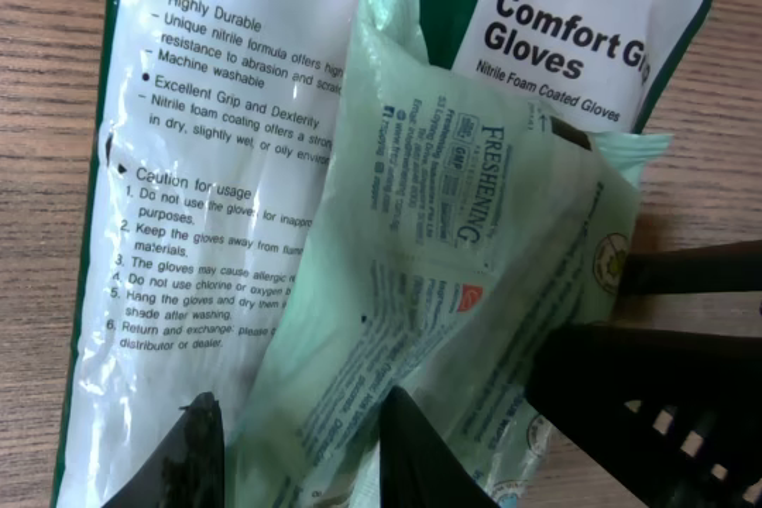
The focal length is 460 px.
State the gripper-frame displacement from the fingertips to the pack near (587, 54).
2.6 inches right / 2.7 inches up / 1.9 inches forward.
Up or down, and how much, to bring the fingers in line with the package near (469, 240) in the wrist camera picture?
1.5 inches up.
Would the gripper have to move left or right to meet the package near (469, 240)?
Right.
